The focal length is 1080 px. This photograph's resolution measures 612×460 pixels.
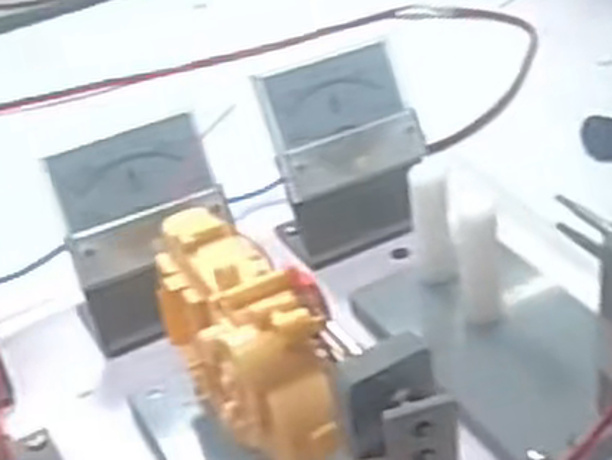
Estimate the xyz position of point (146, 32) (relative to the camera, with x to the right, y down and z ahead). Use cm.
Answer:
(-12.5, -15.5, 86.0)

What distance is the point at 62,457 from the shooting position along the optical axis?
1.260 ft

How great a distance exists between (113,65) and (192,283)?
1.693 ft

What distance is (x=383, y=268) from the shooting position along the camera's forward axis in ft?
1.511

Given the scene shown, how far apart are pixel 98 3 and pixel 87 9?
0.035 ft

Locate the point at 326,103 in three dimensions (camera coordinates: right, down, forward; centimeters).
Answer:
(0.9, -5.4, 46.0)

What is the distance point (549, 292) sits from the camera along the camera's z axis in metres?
0.421

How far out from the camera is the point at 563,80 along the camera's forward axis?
700 millimetres

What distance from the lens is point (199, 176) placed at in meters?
0.434

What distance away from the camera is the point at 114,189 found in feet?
1.391

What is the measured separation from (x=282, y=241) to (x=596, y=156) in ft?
0.780

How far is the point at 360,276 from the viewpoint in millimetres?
459

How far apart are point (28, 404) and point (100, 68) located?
464 millimetres

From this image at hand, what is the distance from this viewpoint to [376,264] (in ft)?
1.514

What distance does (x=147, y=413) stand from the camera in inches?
15.69

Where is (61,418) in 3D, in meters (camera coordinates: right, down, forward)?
(-0.089, 0.069, 0.400)

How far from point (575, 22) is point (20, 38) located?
0.429 metres
